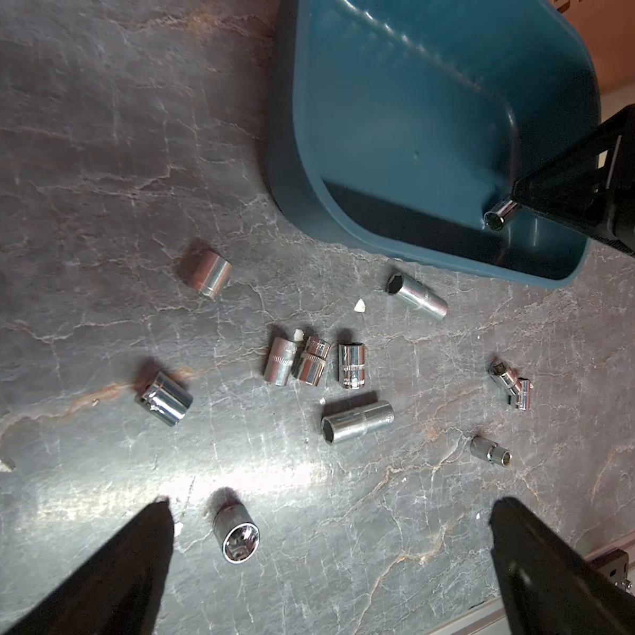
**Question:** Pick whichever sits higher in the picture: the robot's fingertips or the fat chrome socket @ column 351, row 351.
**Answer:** the fat chrome socket @ column 351, row 351

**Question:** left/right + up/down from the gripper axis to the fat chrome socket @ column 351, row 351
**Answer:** right by 0.013 meters, down by 0.031 meters

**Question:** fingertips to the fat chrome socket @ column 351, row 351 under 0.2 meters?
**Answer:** yes

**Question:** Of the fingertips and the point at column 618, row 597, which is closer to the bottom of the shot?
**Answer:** the point at column 618, row 597

